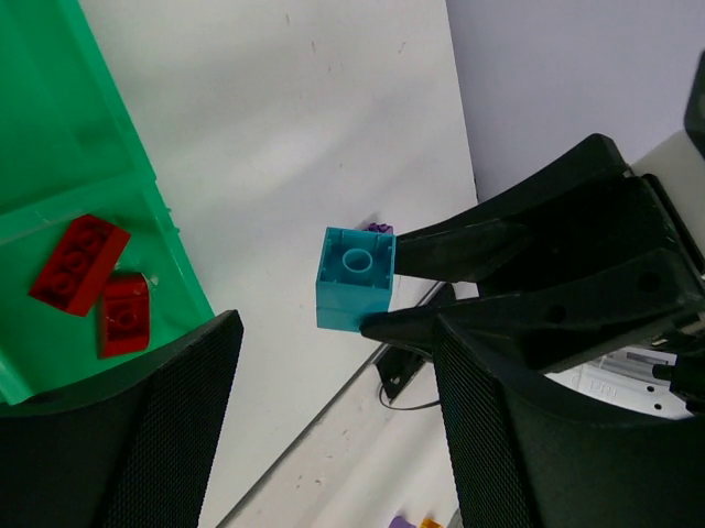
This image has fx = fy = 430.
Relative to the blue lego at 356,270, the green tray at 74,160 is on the left in the image.
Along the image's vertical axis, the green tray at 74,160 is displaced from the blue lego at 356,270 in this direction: up.
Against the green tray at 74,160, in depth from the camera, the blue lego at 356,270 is closer.
